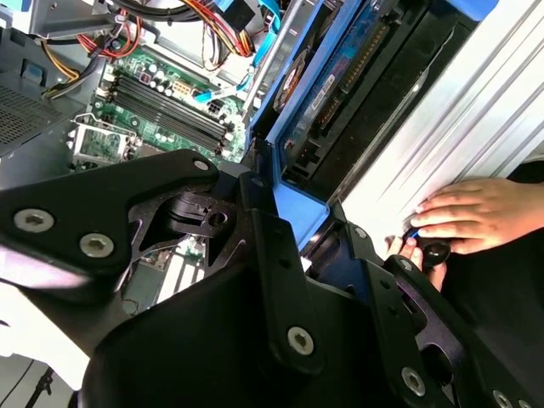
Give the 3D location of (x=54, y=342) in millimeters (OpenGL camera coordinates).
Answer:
(-41, -26, -63)

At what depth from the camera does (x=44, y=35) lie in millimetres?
233

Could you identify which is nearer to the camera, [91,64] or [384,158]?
[91,64]

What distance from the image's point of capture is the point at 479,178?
0.459 metres

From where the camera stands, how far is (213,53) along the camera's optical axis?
352 mm

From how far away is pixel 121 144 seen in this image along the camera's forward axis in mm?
406

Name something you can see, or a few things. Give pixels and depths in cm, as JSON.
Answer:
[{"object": "small black knob", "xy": [435, 252], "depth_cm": 46.5}]

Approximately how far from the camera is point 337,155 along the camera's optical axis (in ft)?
0.431

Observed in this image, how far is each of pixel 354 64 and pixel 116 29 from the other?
1.021ft

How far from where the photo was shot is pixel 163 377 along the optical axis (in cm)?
5.4

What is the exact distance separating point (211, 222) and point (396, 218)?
43.5 centimetres

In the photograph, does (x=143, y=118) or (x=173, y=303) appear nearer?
(x=173, y=303)

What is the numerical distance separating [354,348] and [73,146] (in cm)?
41.1

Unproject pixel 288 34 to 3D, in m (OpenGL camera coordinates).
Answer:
(0.012, 0.117, -0.233)

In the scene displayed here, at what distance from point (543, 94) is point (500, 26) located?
10.6cm

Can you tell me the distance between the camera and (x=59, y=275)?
6.1cm

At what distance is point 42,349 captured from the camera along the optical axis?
0.065 m
